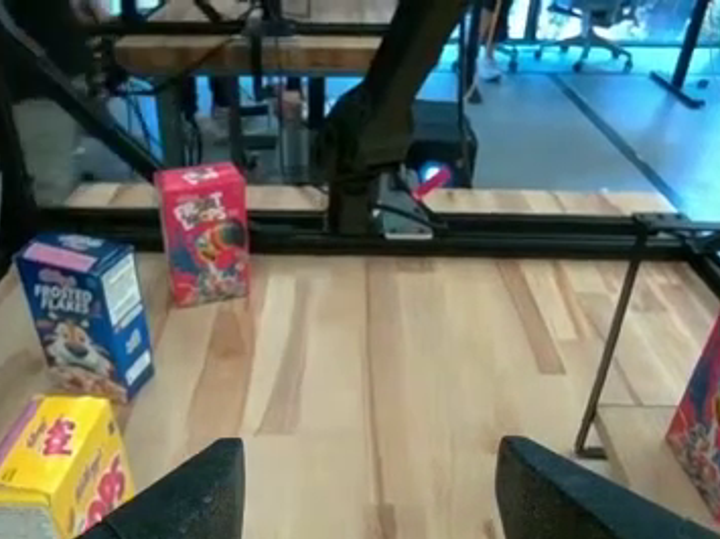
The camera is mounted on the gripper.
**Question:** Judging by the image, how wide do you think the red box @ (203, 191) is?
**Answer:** Around 73 mm.

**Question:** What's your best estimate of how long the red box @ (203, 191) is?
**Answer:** Around 124 mm.

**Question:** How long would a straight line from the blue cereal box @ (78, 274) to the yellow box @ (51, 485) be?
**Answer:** Around 206 mm.

